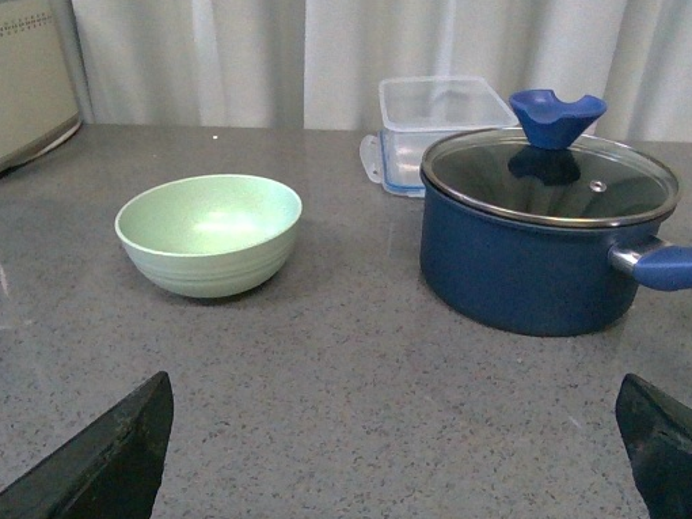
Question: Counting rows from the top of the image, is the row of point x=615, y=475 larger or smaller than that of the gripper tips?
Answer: Larger.

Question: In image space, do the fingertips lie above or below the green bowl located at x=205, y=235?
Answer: Below.

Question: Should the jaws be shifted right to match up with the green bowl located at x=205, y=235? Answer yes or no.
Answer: No.

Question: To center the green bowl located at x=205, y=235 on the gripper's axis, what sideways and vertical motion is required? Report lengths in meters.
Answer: Left: 0.120 meters, down: 0.131 meters.

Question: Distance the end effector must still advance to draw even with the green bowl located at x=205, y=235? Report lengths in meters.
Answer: Roughly 0.321 meters.

